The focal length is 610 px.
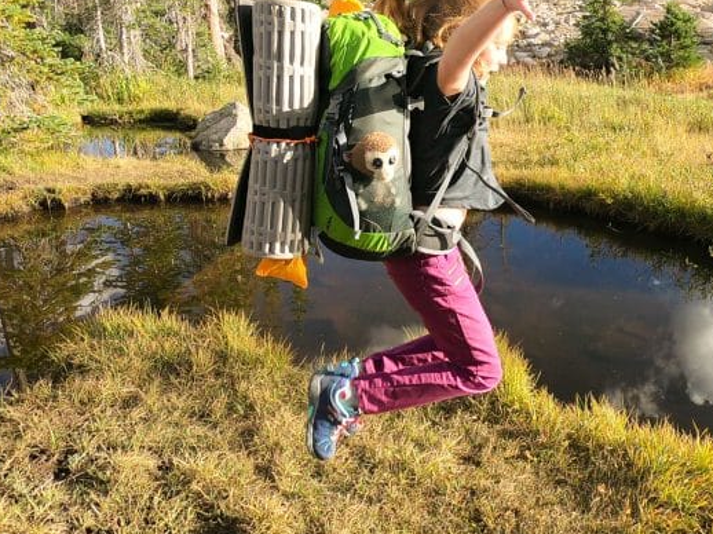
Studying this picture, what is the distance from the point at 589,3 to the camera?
2352cm

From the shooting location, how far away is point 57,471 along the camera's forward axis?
4.16 metres

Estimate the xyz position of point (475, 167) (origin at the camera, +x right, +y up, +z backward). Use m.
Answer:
(0.53, 0.44, -2.60)

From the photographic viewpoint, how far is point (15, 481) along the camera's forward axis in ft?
13.1

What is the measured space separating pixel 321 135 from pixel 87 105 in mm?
16163

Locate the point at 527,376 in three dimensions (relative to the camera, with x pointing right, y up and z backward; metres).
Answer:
(1.30, -0.82, -4.48)

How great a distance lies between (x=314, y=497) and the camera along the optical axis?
11.8 ft

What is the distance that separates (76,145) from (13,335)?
28.9 feet

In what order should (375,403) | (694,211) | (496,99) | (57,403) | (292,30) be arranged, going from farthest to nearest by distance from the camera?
(496,99) → (694,211) → (57,403) → (375,403) → (292,30)

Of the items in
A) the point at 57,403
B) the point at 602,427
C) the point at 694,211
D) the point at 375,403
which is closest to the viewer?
the point at 375,403

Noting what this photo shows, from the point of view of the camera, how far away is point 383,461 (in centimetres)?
381

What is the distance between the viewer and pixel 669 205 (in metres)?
7.80

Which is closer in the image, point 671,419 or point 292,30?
point 292,30

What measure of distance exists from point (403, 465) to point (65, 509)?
180cm

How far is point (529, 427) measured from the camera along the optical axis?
4.01 m

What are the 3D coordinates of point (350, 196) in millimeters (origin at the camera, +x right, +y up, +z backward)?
(-5, 276, -2386)

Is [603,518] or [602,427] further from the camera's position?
[602,427]

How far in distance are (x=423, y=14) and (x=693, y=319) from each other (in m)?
4.65

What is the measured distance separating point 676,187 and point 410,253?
7.06 metres

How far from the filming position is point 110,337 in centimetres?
575

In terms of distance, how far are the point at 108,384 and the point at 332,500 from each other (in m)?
2.13

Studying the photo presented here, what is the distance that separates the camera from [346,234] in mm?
2512
